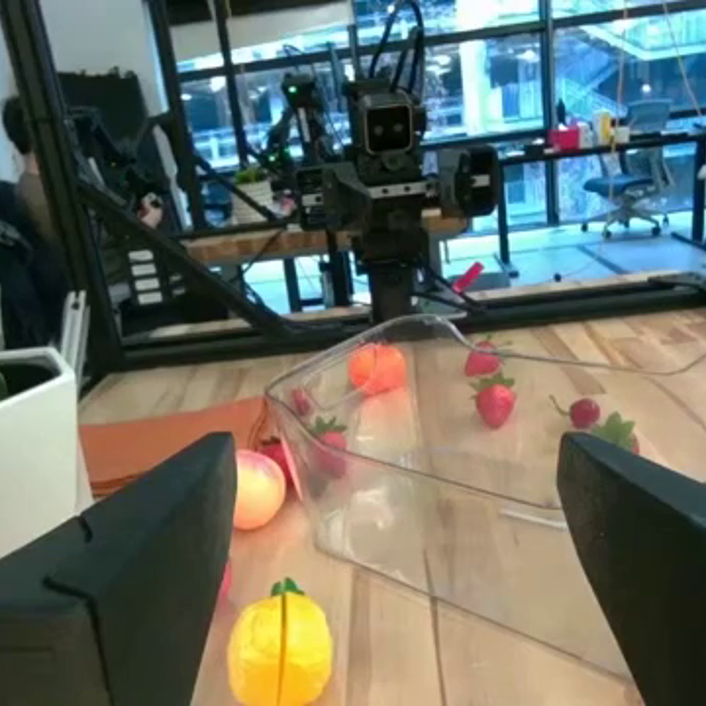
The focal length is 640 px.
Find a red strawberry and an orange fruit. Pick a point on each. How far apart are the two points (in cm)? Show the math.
Red strawberry: at (495, 401), depth ≈ 47.2 cm
Orange fruit: at (377, 361), depth ≈ 50.0 cm
Offset across the image ≈ 9.0 cm
Depth offset = 50.0 − 47.2 = 2.8 cm
Distance = √(offset across the image² + depth offset²) = √(9.0² + 2.8²) = 9.4 cm
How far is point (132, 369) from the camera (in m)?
0.80
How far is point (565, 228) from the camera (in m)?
3.76
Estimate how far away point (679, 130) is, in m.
3.49
